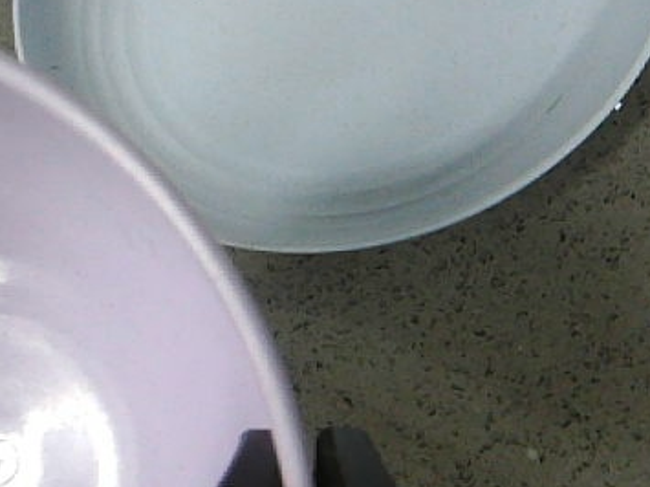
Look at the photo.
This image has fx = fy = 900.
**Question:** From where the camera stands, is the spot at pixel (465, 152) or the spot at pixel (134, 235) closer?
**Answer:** the spot at pixel (134, 235)

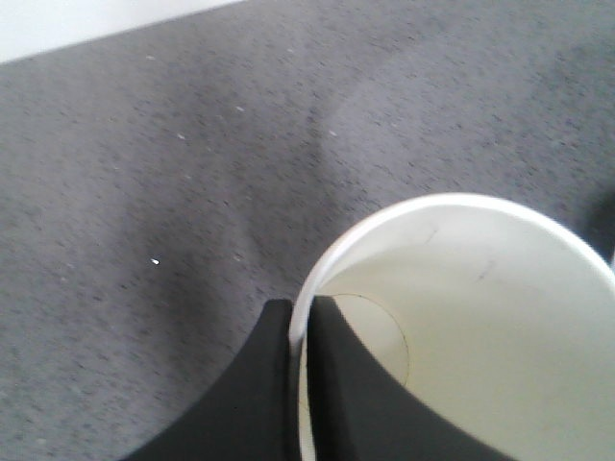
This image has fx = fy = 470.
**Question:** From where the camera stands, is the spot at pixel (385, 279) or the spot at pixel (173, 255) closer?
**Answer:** the spot at pixel (385, 279)

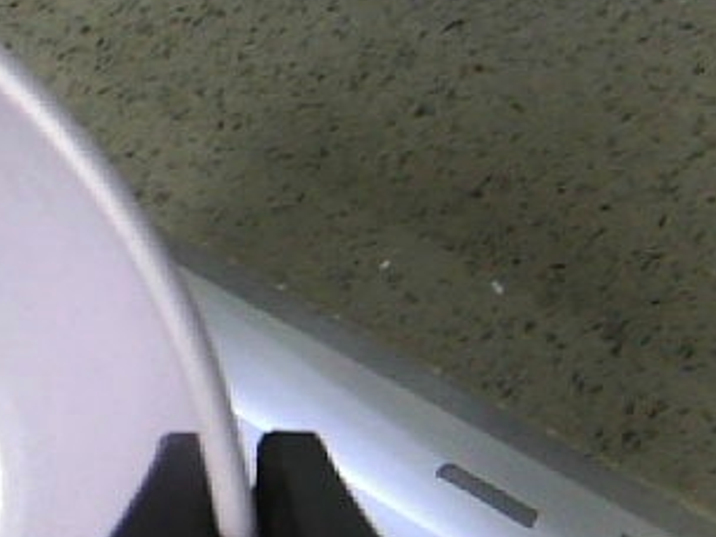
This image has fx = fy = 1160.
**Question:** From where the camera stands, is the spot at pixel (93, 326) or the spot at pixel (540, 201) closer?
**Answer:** the spot at pixel (93, 326)

